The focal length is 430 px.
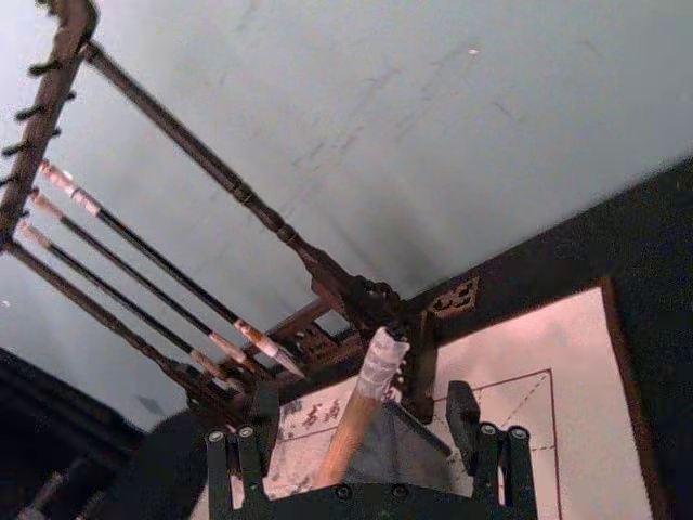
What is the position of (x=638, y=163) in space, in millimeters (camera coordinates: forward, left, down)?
(308, -214, -71)

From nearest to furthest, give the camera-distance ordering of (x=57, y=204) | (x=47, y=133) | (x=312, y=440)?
(x=47, y=133)
(x=312, y=440)
(x=57, y=204)

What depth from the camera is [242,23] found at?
32.3 centimetres

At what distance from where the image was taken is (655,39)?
0.260 m

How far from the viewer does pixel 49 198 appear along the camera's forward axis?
1.679 feet

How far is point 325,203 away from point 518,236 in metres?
0.179

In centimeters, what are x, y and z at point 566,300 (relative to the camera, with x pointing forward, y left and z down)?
(28.4, -14.9, 2.7)

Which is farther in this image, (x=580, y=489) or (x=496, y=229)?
(x=496, y=229)

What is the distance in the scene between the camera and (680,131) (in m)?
0.287

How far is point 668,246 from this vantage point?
0.254 metres

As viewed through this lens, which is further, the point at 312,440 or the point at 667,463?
the point at 312,440

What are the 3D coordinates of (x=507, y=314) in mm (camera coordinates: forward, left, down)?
(321, -123, 41)

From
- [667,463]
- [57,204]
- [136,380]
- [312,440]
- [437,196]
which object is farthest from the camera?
[136,380]

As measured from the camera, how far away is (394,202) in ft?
1.277

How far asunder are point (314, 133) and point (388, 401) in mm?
230

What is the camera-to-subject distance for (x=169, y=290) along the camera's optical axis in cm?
57.2

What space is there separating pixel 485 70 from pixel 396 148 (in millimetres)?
89

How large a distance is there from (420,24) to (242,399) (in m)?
0.378

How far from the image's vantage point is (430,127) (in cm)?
33.4

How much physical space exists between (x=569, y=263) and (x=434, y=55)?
7.01 inches

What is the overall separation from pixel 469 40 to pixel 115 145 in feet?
1.174

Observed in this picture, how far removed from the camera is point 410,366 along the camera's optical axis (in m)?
0.322

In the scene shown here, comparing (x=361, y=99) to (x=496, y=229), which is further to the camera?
(x=496, y=229)
